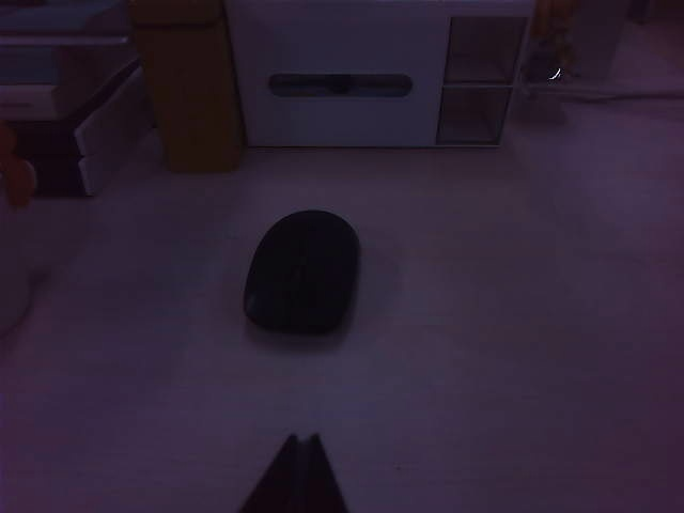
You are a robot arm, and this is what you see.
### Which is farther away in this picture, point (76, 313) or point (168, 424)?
Point (76, 313).

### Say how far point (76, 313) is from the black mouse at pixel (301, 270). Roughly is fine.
About 5 inches.

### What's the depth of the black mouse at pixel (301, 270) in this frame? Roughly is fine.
About 11 inches.

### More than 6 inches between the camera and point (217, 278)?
Yes.

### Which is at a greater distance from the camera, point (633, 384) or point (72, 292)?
Point (72, 292).

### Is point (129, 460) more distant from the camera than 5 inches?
Yes.

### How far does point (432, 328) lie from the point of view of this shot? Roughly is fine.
About 11 inches.

